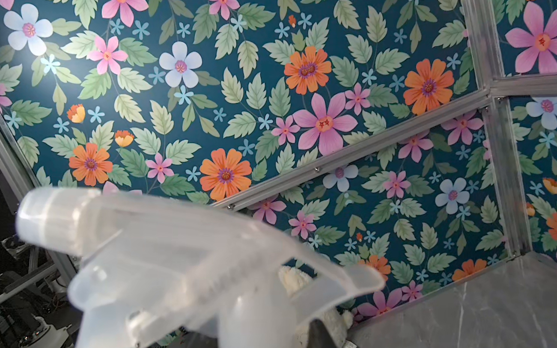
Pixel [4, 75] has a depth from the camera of 21.2in.
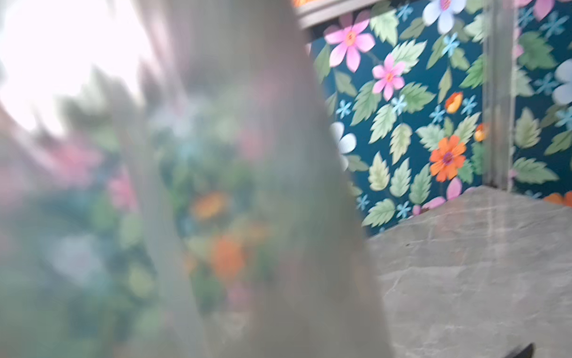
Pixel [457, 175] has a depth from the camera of 29.6in.
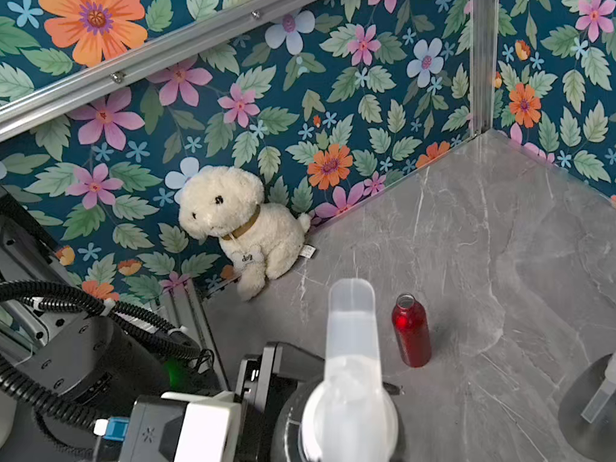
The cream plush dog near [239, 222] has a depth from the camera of 28.1in.
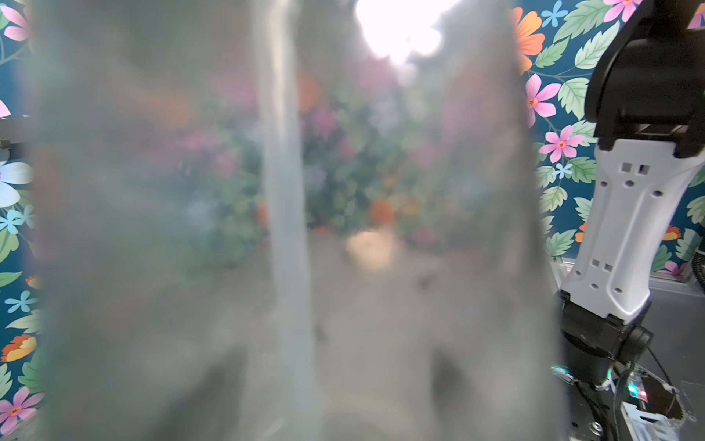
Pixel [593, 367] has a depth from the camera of 11.5in.
